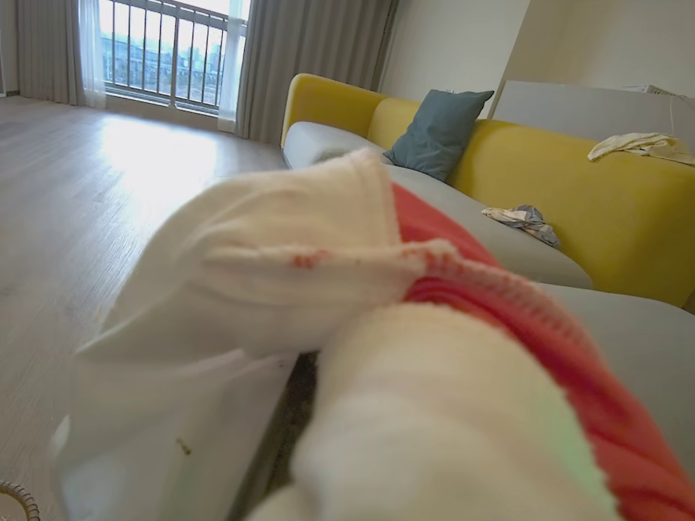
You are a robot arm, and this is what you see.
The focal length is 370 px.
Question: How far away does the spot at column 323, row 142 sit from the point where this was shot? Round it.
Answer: about 1.87 m

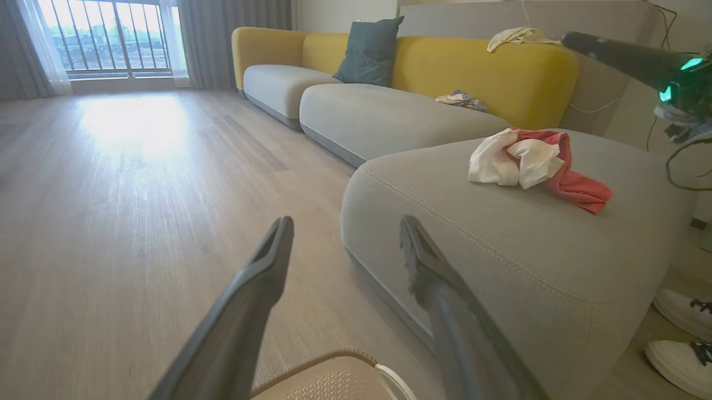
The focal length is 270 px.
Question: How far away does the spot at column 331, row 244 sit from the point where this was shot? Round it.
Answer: about 0.89 m

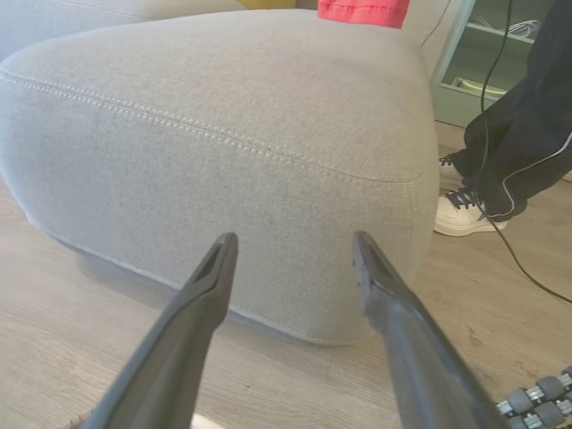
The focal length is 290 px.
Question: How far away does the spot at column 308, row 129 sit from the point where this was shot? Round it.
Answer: about 0.27 m

